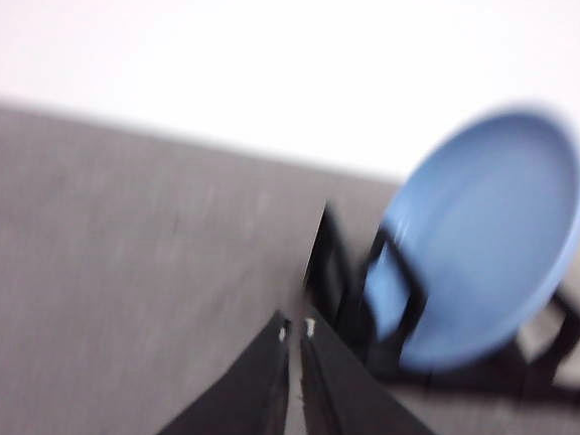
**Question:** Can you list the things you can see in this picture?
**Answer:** A blue plate, a black rack, dark gripper fingers and a grey surface with a white background behind it.

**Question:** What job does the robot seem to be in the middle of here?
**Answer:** Handling dishes at a rack

**Question:** Does the gap between the lens and the spot at (566, 358) exceed 22 centimeters?
**Answer:** yep

**Question:** How far do you reckon the spot at (259, 192) is from the blue plate at (485, 240)? Tell me briefly.
**Answer:** I get 27.9 centimeters.

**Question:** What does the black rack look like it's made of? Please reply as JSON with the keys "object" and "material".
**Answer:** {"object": "black rack", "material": "probably plastic or coated metal"}

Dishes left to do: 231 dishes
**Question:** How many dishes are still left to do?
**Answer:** 231 dishes

